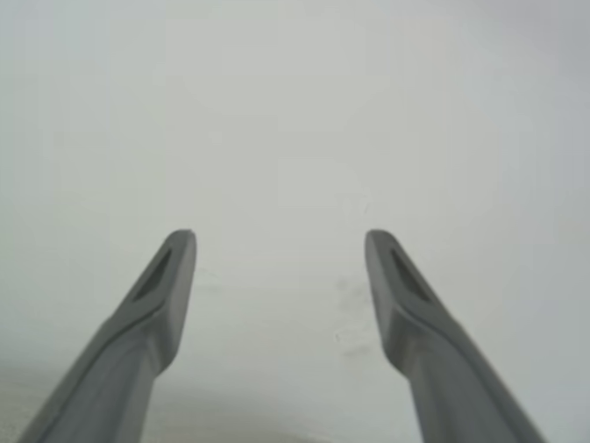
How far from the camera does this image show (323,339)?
0.55 metres

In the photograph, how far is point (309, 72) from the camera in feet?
1.40

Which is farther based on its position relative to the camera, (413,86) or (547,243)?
(547,243)

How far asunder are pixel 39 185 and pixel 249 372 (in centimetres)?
33.6

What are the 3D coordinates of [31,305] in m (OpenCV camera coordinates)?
(-0.316, 0.100, 0.496)

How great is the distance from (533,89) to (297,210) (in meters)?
0.27

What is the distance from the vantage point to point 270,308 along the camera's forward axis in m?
0.53

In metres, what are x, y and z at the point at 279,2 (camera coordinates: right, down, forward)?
(-0.015, -0.207, 0.400)

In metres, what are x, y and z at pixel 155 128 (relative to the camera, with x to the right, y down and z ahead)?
(-0.147, -0.099, 0.445)

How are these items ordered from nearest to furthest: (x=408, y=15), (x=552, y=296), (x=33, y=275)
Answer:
(x=408, y=15), (x=33, y=275), (x=552, y=296)

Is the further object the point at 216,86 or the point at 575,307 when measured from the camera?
the point at 575,307

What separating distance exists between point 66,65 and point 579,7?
50.7cm

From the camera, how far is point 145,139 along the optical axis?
44.8 cm

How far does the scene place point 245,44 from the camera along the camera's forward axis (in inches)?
16.26

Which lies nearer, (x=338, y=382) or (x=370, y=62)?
(x=370, y=62)

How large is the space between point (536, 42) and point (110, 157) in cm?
45.0

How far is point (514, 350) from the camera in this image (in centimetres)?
57.6

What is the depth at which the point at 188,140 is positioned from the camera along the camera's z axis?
45.0 cm

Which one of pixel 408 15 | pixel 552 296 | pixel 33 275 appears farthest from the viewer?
pixel 552 296

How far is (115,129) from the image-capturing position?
0.44 m

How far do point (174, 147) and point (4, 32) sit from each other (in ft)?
0.65

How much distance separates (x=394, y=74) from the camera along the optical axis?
0.43 meters

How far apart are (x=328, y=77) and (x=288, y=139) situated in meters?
0.07
